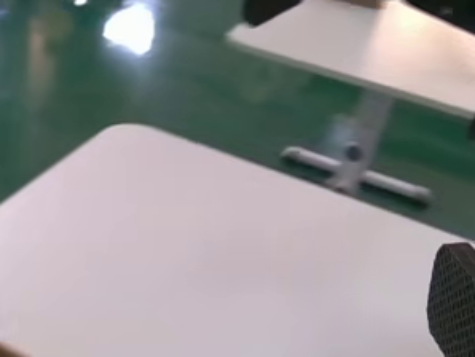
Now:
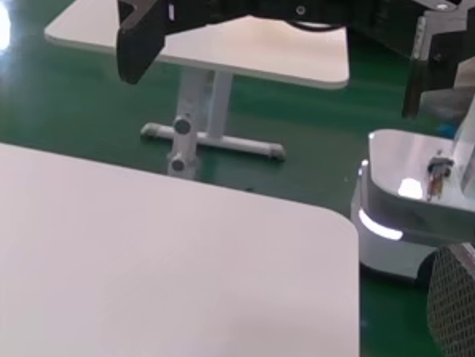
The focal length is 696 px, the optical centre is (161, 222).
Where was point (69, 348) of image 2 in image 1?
out of view
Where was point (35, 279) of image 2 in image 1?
[221, 289]
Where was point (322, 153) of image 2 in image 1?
[473, 205]
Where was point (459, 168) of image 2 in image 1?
out of view
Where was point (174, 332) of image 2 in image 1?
out of view
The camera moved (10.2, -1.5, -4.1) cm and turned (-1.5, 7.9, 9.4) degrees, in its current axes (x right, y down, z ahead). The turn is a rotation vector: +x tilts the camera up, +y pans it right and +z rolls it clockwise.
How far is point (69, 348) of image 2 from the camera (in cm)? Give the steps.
Match in image 1: out of view, so can't triangulate
Depth ~ 63.1 cm
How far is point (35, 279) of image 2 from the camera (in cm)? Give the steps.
Match in image 1: (221, 289)
Lens distortion: small
Without the rotation = (221, 289) rotated by (1.5, -7.9, -9.4) degrees = (134, 268)
Shift in x = 134 - 35 = 99 px
Pixels from centre = 134 - 161 = -27 px
Depth = (focal length * move right - pixels from centre * move ahead) / shift = (696 * 10.2 - (-27) * (-4.1)) / 99 = (7099.2 - 110.7) / 99 = 6988.5 / 99 = 70.6 cm
